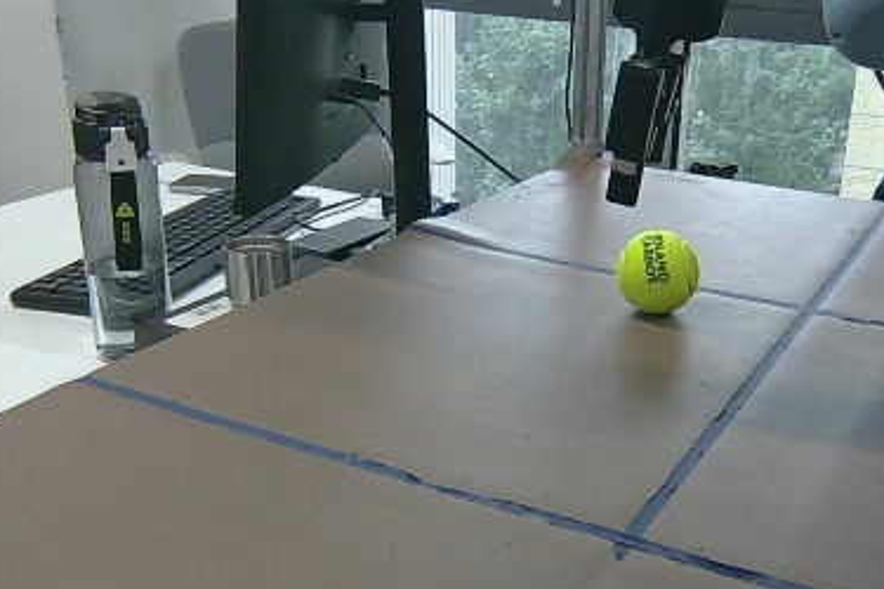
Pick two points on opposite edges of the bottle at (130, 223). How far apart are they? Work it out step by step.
Actual size ~ 6.5 cm
Edges: (81, 228), (160, 220)
Apparent size = sqrt((160 - 81)**2 + (228 - 220)**2) = 79 px
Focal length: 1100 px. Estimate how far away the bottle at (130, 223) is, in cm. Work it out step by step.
Distance from the camera = focal length * actual size / apparent size = 1100 * 6.5 / 79 = 90.5 cm
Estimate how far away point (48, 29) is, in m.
2.118
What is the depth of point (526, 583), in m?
0.549
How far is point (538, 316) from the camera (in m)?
0.890
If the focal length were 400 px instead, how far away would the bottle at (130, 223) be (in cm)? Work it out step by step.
Distance from the camera = focal length * actual size / apparent size = 400 * 6.5 / 79 = 32.9 cm
